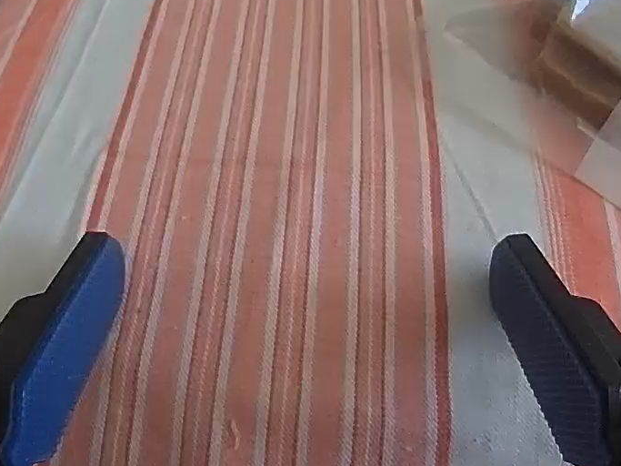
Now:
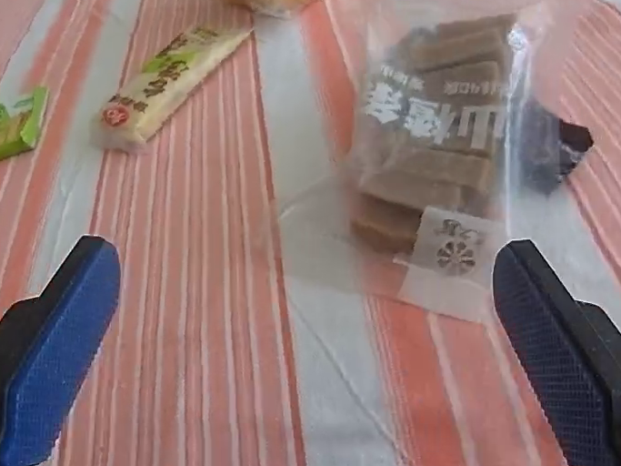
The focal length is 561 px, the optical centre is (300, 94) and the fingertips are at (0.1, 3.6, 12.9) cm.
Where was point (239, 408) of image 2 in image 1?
[363, 279]
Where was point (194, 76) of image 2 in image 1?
out of view
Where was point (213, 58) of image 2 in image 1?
out of view
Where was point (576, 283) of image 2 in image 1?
out of view
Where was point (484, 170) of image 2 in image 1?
out of view
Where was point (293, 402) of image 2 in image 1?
[438, 284]
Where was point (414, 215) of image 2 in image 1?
[617, 78]
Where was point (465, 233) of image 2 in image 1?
out of view
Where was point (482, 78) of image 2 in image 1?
out of view
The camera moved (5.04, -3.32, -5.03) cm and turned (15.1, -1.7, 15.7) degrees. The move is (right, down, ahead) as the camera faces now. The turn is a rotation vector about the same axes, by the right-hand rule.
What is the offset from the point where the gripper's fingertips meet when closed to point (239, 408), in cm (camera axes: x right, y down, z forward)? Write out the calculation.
Match in image 1: (363, 279)
Lens distortion: large, but it has little effect on this depth
With the camera's turn undone = (363, 279) rotated by (-15.1, 1.7, -15.7) degrees = (466, 431)
Shift in x = 466 - 239 = 227 px
Pixels from centre = 466 - 300 = 166 px
Depth = (focal length * move right - pixels from centre * move ahead) / shift = (561 * 5.04 - 166 * (-5.03)) / 227 = (2827.44 - (-834.98)) / 227 = 3662.42 / 227 = 16.1 cm
Right of the camera ~ -2.0 cm
Down from the camera ~ 10.2 cm
From the fingertips = (right, down, depth) - fingertips = (-2.0, 10.2, 16.1) - (0.1, 3.6, 12.9) = (-2.1, 6.6, 3.2) cm
Would the fingertips close on that exact spot? no
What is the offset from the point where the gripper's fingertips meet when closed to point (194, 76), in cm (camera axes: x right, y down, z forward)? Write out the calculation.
Match in image 1: out of view, so can't triangulate
Estimated depth ~ 28.7 cm
Right of the camera = (x - centre x) * depth / focal length = (194 - 300) * 28.7 / 561 = -5.4 cm
Down from the camera = (y - centre y) * depth / focal length = (76 - 94) * 28.7 / 561 = -0.9 cm
From the fingertips = (right, down, depth) - fingertips = (-5.4, -0.9, 28.7) - (0.1, 3.6, 12.9) = (-5.5, -4.5, 15.8) cm
Would the fingertips close on that exact spot? no
